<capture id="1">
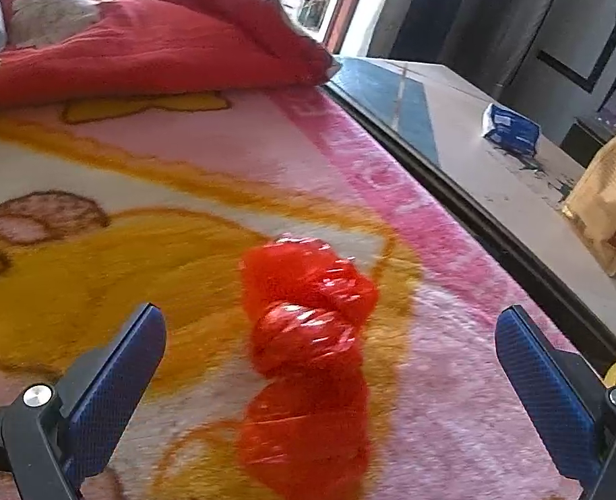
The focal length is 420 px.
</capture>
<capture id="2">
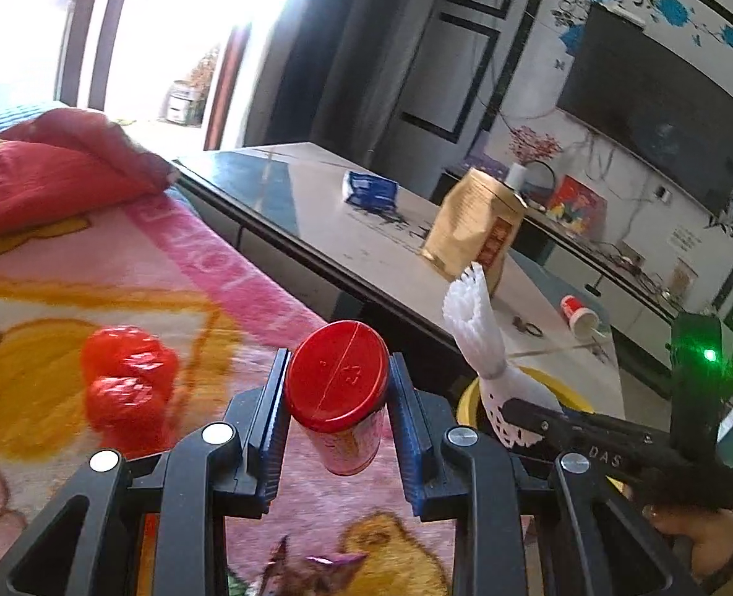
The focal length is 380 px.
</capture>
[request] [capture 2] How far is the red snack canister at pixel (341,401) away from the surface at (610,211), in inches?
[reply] 94.0
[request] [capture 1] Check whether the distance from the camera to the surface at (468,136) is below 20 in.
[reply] no
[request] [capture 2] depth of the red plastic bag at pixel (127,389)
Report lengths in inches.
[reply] 7.1
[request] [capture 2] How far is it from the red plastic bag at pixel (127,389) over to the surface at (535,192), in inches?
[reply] 91.1
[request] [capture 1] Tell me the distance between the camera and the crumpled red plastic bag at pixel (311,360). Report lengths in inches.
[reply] 6.5
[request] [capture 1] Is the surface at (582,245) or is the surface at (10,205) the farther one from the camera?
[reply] surface at (582,245)
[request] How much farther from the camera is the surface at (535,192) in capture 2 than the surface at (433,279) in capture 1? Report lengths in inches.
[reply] 69.7
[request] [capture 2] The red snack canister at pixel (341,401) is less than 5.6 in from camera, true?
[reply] yes
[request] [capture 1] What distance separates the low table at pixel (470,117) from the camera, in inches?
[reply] 39.2
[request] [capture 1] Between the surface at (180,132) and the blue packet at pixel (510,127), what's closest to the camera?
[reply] surface at (180,132)
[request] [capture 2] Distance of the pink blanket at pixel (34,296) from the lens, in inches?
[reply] 9.5
